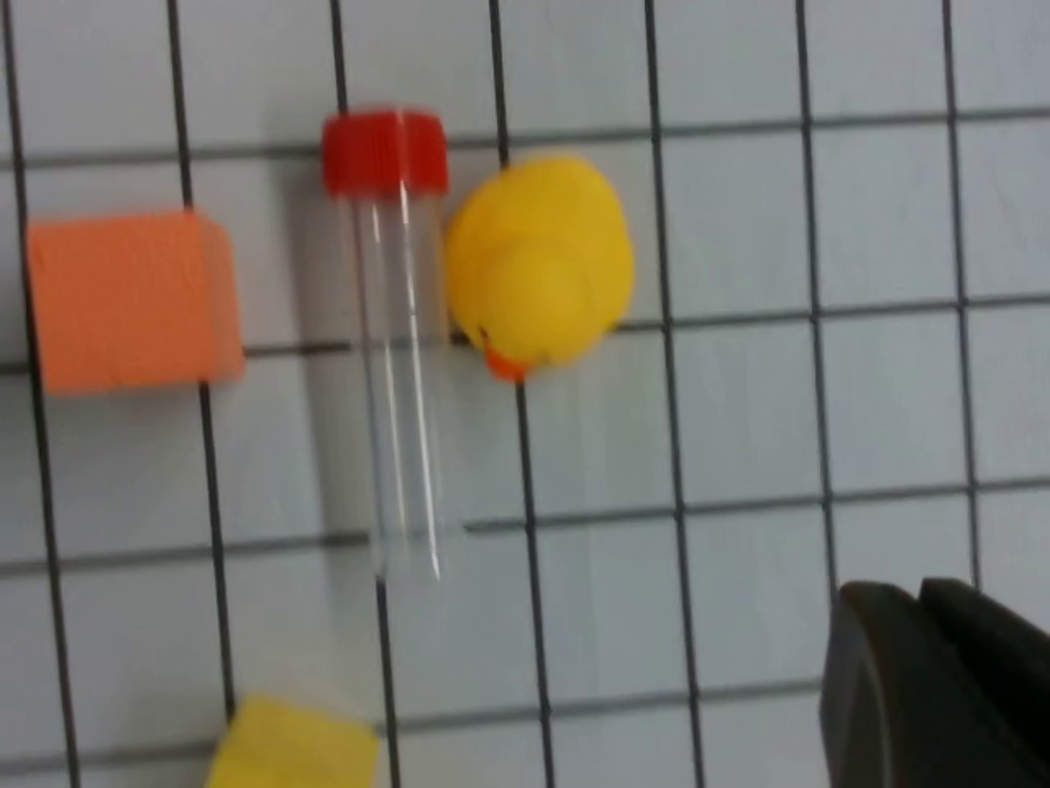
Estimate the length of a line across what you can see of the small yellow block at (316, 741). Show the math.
Physical size ≈ 4.3 cm
Opposite edges: (220, 741), (378, 741)
Size in the image = 378 − 220 = 158 px
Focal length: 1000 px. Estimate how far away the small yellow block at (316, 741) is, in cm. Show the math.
Depth = focal length × physical size / size in the image = 1000 × 4.3 / 158 = 27.2 cm
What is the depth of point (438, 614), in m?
0.275
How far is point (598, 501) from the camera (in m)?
0.277
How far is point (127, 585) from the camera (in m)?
0.263
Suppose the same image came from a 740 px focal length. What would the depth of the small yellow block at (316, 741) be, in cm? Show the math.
Depth = focal length × physical size / size in the image = 740 × 4.3 / 158 = 20.1 cm
